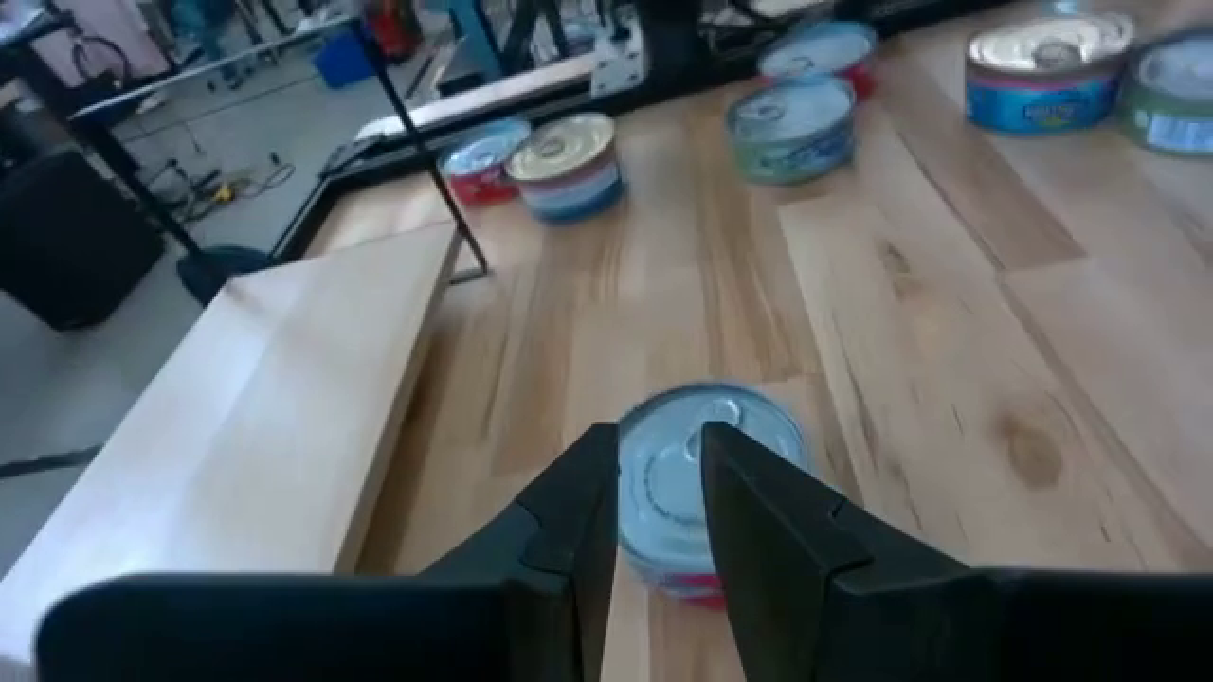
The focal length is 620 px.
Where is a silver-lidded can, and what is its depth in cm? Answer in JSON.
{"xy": [793, 120], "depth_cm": 40.0}
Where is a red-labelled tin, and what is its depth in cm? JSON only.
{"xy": [827, 48], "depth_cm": 46.0}
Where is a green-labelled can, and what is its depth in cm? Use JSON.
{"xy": [1168, 84], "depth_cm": 31.3}
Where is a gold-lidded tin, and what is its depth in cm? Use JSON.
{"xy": [1043, 63], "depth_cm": 34.3}
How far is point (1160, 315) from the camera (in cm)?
25.7
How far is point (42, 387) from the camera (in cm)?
246.9
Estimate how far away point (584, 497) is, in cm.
7.5
